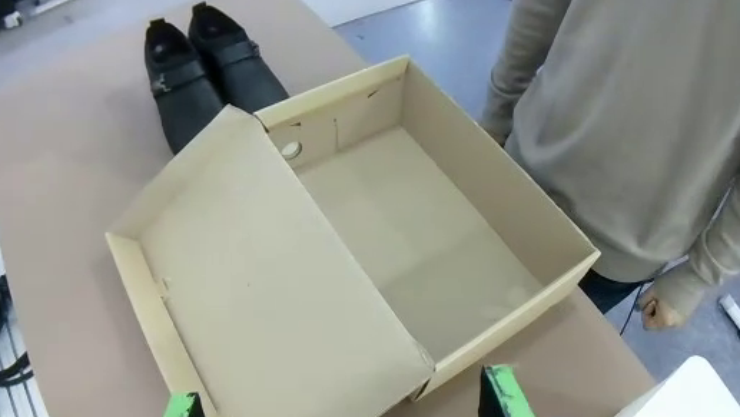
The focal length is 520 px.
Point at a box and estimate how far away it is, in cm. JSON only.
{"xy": [339, 245], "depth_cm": 46.7}
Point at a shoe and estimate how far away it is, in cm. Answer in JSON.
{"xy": [248, 85], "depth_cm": 66.1}
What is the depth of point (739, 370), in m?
1.334
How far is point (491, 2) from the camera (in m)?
2.575
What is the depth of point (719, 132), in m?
0.423
